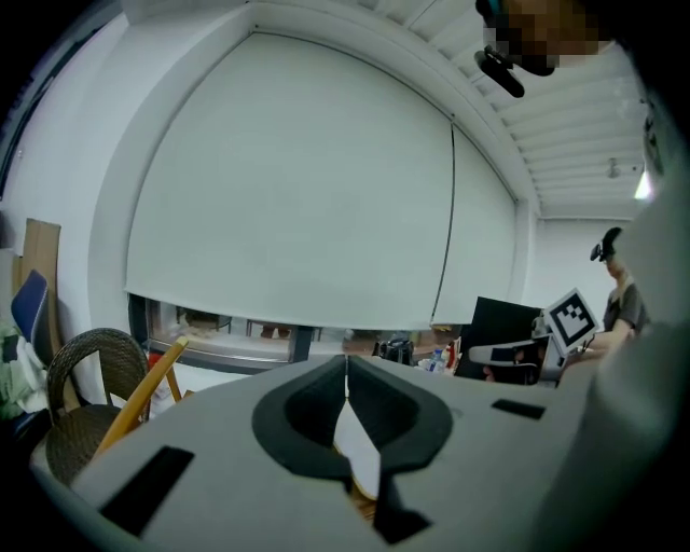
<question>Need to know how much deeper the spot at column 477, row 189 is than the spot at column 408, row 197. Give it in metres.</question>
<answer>0.319 m</answer>
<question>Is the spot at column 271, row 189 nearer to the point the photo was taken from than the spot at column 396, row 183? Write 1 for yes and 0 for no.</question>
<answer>1</answer>
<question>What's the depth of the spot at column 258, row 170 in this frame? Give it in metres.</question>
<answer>0.578 m</answer>
